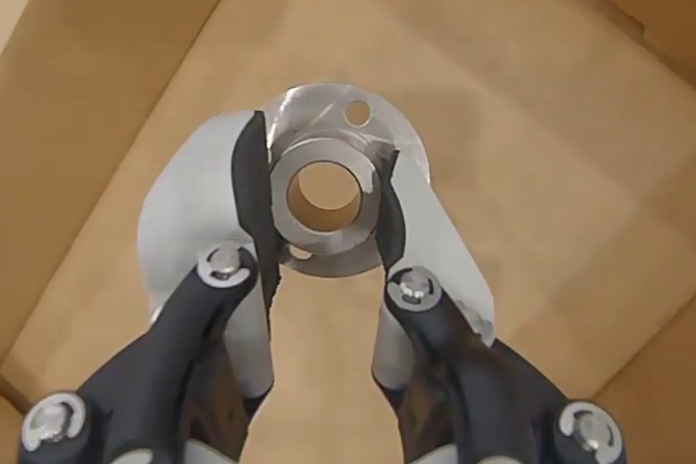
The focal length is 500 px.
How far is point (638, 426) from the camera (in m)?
0.15
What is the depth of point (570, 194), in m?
0.17
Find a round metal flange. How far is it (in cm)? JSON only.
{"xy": [343, 125], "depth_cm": 12.9}
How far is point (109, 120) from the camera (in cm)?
19.4
